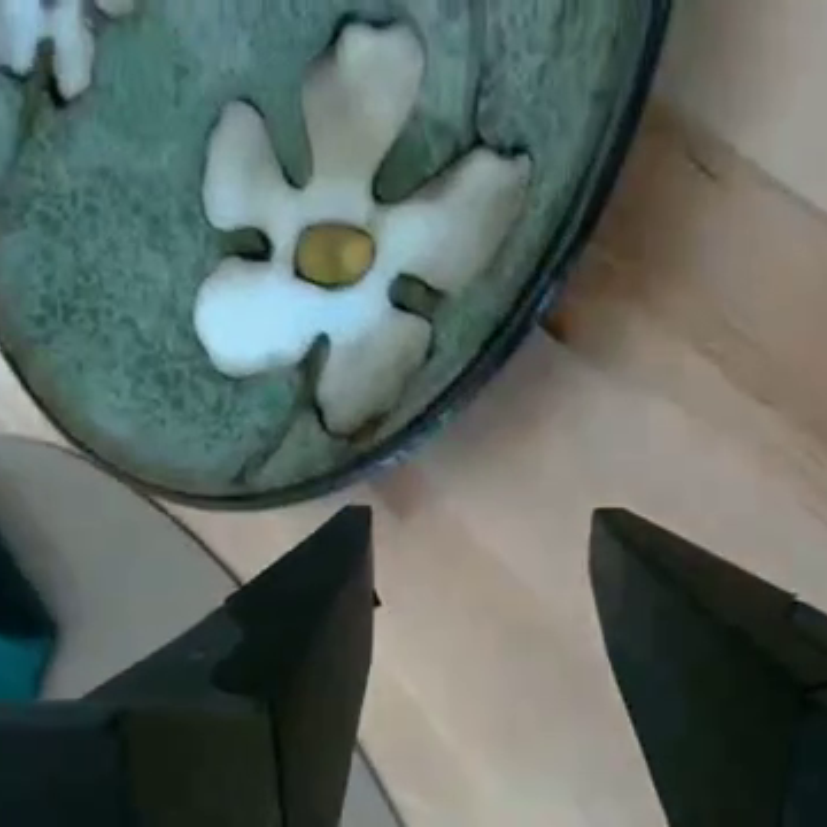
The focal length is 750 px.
Lining the jaws up with the plate at (265, 230) requires a translation of 4.6 cm to the left and 3.6 cm up.
Depth-wise, along the approach, the plate at (265, 230) lies in front of the fingers by 7.8 cm.
